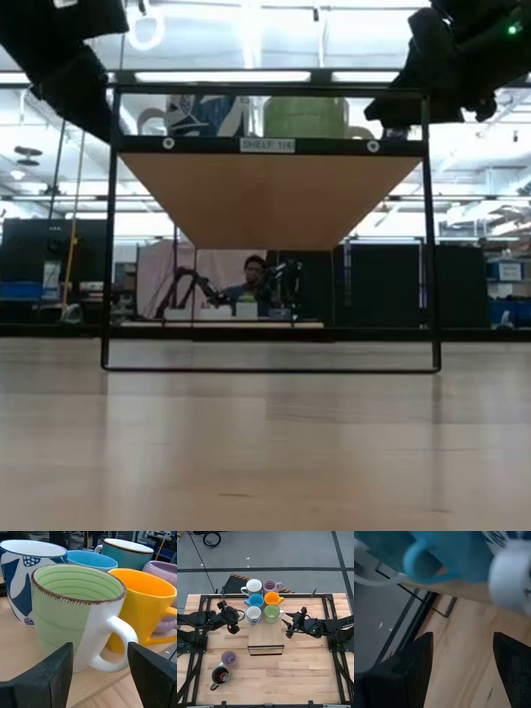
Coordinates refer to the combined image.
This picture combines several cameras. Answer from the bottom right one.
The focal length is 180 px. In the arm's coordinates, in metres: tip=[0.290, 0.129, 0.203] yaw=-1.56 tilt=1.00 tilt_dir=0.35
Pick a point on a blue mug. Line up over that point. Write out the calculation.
Blue mug: at (444, 543)
Spot straight below the gripper: (523, 690)
Gap right in the image ≈ -0.006 m
Gap up in the image ≈ 0.077 m
Image right, in the arm's axes = (cos(yaw), sin(yaw)) = (cos(-1.56), sin(-1.56)) = (0.011, -1.000)
Image up, in the arm's axes = (-sin(yaw), cos(yaw)) = (1.000, 0.011)
Move = gap right * image right + gap up * image up = -0.006 * (0.011, -1.000) + 0.077 * (1.000, 0.011) = (0.077, 0.007) m
Goal = tip + move = (0.290, 0.129) + (0.077, 0.007) = (0.367, 0.136) m
Length of the move = sqrt(0.077^2 + 0.007^2) = 0.077 m
Already lined up (within 0.02 m)? 0.077 >= 0.02, so no
